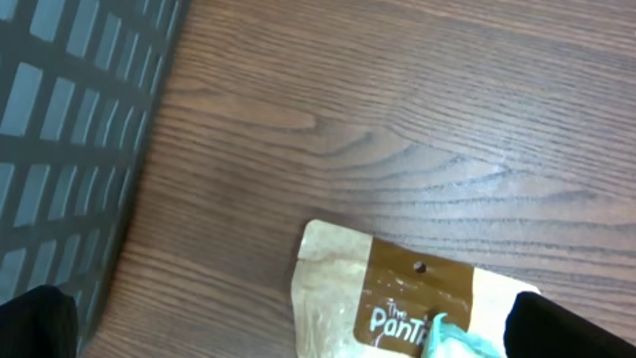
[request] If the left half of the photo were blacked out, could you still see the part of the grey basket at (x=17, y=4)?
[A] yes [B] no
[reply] B
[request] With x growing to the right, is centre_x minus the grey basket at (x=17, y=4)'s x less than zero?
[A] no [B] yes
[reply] A
